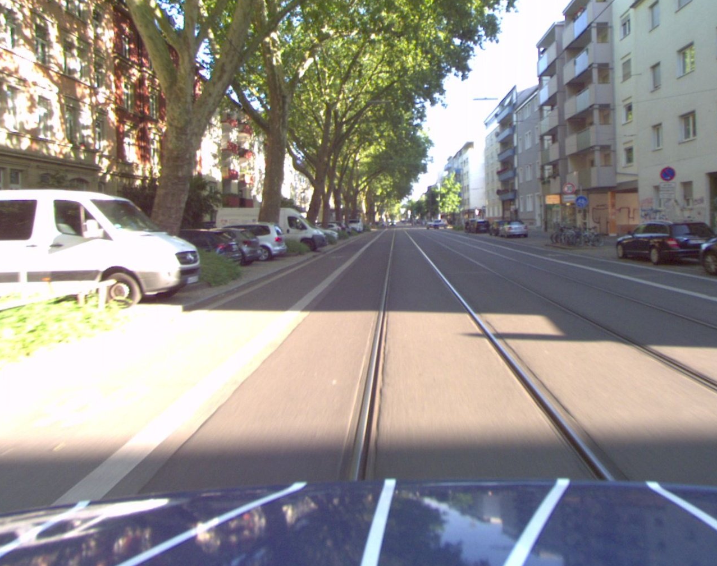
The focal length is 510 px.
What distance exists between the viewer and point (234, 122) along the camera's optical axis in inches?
2039

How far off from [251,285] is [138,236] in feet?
15.2

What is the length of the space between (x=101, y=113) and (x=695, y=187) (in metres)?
32.6

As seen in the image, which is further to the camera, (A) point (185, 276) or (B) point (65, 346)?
(A) point (185, 276)

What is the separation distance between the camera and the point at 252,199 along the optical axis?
191 feet

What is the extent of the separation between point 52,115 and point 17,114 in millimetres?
2113

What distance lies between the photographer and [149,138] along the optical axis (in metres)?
35.3

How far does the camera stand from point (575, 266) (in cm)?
1714

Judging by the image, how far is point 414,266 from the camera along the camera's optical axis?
710 inches

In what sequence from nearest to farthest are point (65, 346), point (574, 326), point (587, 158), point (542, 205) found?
point (65, 346), point (574, 326), point (587, 158), point (542, 205)

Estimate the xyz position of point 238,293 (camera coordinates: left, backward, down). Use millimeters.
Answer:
(3028, -13485, 206)

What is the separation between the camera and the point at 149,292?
9.67 metres

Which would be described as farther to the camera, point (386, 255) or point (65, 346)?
point (386, 255)

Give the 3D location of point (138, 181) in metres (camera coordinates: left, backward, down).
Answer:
(14.51, -34.46, -6.89)

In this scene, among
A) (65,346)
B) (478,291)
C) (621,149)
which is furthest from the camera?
(621,149)

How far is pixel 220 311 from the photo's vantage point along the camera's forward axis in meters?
10.7

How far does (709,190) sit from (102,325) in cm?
2569

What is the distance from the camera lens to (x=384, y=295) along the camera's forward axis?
11.5 m

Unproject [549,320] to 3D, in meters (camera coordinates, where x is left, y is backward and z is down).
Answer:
(-3.13, -8.25, 0.59)

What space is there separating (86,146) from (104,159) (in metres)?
2.86

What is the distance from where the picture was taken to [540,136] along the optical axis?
45.0 metres

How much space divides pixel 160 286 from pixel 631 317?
8250 mm

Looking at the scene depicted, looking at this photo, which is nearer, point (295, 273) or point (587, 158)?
point (295, 273)
